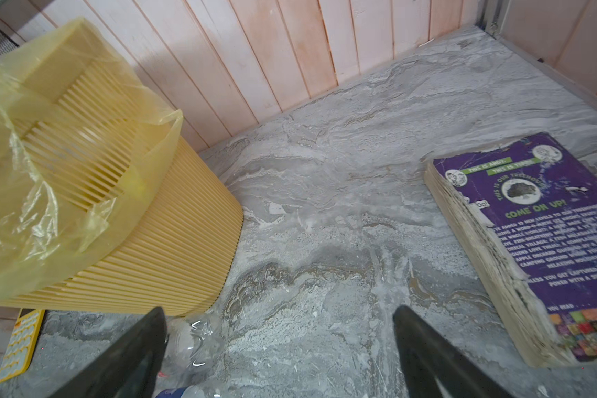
1. To move the purple book away from the middle of the image, do I slide it left or right?
Right
2. From the camera's view, which way, left or right, would the purple book need to slide to meet the gripper?
Left
